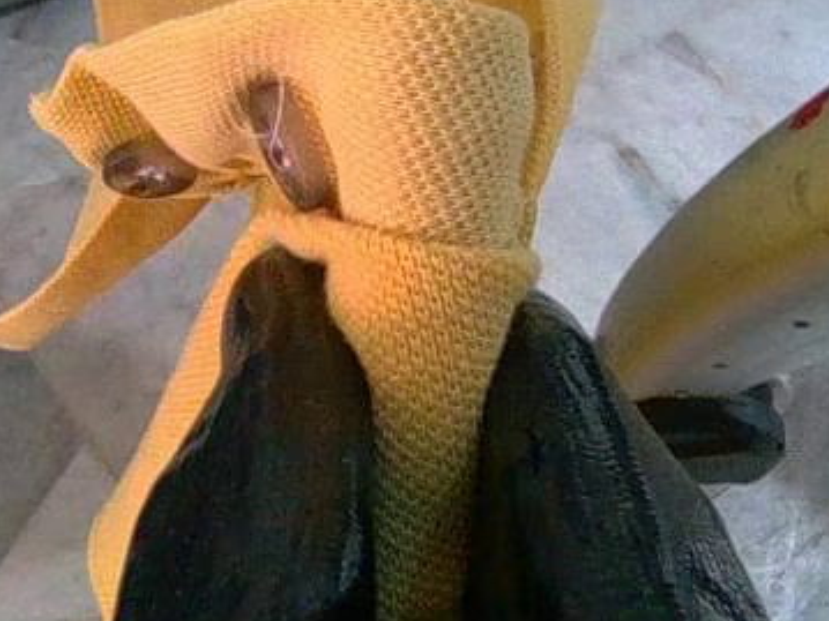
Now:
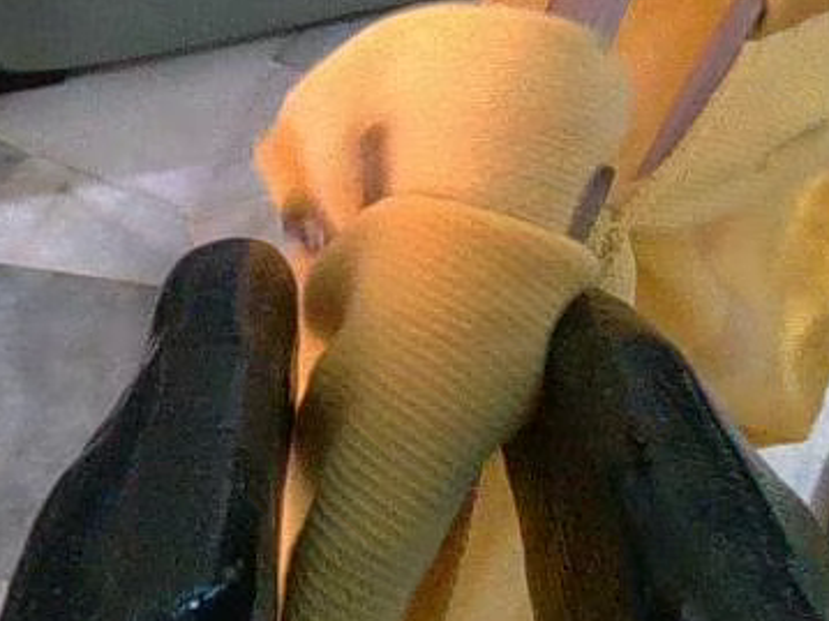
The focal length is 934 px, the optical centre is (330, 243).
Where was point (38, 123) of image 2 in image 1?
out of view
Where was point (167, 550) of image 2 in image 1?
on the gripper
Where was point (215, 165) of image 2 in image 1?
out of view
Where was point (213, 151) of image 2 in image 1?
out of view
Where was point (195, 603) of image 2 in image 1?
on the gripper
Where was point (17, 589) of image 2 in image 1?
on the gripper
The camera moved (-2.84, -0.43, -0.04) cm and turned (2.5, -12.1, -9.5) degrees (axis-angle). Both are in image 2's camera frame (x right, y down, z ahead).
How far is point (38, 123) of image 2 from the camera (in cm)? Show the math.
Same point in image 1: out of view, so can't triangulate
Estimated depth ≈ 107.5 cm
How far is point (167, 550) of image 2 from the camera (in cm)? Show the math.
Same point in image 1: it moves with the camera, so can't triangulate
Estimated depth ≈ 5.8 cm
